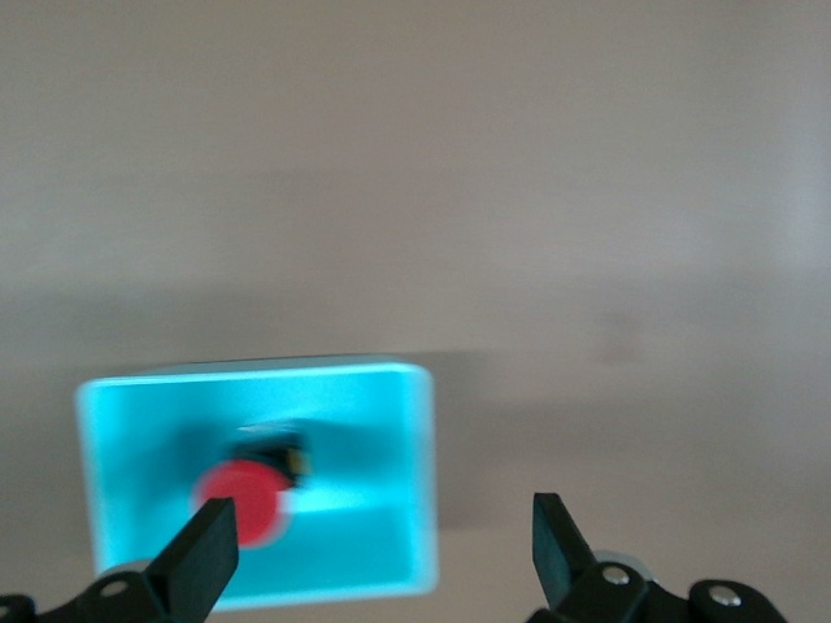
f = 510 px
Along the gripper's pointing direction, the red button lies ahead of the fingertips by forty-four millimetres.
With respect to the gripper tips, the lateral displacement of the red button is fifty-eight millimetres left.
